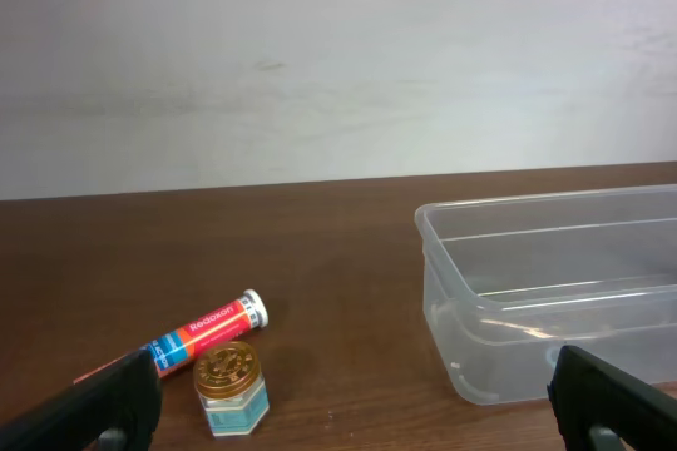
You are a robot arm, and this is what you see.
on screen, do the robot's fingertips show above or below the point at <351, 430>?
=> above
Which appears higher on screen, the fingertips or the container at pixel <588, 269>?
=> the container at pixel <588, 269>
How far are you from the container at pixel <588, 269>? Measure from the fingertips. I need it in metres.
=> about 0.360 metres
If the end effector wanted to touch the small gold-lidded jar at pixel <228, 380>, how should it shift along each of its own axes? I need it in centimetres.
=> left by 7.8 centimetres, down by 11.8 centimetres, forward by 10.7 centimetres
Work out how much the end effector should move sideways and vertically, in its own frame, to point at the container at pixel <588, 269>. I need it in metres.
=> right by 0.216 metres, down by 0.133 metres
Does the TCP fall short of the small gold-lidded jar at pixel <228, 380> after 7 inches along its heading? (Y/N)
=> N
